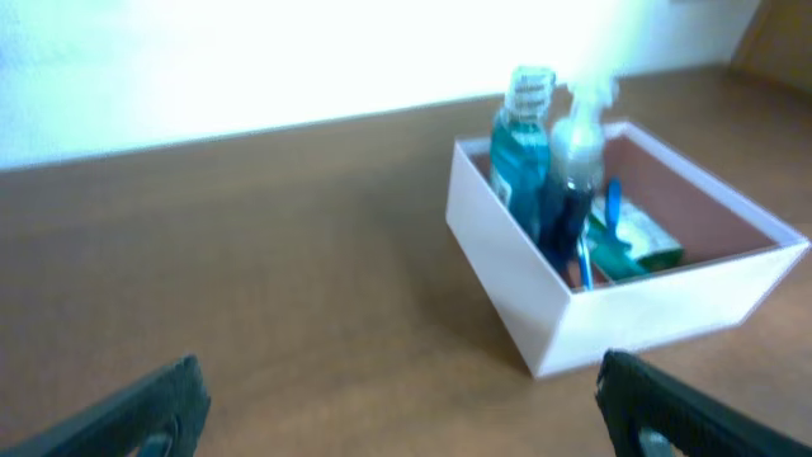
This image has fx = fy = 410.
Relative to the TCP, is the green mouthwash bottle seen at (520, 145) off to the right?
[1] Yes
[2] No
1
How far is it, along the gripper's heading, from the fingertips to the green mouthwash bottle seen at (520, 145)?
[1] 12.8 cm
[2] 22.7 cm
2
